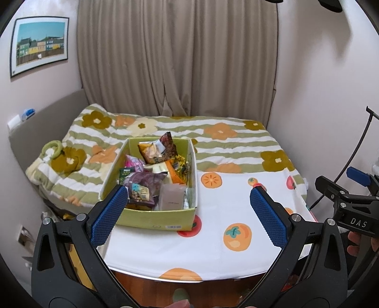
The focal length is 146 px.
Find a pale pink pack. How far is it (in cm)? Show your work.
Position in the image: (170, 200)
Edges: (159, 196), (185, 198)
Size in the image = sqrt((185 - 159)^2 + (198 - 196)^2) = 26 px
Physical size ≈ 6.9 cm
Distance from the camera = focal length * physical size / size in the image = 146 * 6.9 / 26 = 38.7 cm
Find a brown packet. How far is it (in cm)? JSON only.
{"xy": [169, 143], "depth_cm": 43.2}
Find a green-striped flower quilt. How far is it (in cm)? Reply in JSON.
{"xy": [213, 135], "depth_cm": 116.3}
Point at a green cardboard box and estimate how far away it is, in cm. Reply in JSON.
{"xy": [156, 219], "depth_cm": 30.5}
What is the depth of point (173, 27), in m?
1.011
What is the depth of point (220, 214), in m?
0.405
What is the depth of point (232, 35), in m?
1.065
